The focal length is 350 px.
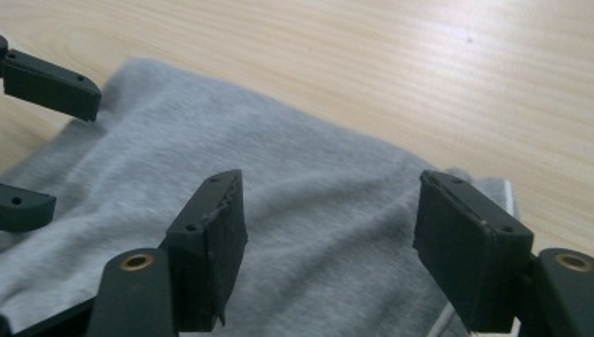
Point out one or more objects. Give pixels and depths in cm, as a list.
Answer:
- fabric (295, 195): 14.9 cm

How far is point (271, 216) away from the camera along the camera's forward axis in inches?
5.77

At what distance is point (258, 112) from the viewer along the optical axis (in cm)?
17.4

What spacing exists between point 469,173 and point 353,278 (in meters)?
0.086

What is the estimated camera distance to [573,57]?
207 millimetres

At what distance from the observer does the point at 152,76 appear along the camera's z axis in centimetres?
19.8

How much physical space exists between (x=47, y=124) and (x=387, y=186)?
0.703 ft

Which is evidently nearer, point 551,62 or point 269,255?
point 269,255

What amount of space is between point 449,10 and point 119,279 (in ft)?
0.862

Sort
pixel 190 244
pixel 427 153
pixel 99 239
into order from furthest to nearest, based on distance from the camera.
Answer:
1. pixel 427 153
2. pixel 99 239
3. pixel 190 244

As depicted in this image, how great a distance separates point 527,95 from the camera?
0.195 metres

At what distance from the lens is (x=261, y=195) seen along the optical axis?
0.491 ft

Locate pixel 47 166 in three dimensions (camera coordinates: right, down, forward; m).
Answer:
(-0.131, -0.001, 0.183)

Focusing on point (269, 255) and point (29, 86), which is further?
point (29, 86)

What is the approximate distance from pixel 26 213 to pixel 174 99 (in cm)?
8.5

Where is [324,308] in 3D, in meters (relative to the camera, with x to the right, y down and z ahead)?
(0.010, 0.049, 0.123)

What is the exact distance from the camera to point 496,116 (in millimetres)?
189

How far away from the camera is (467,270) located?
0.250ft
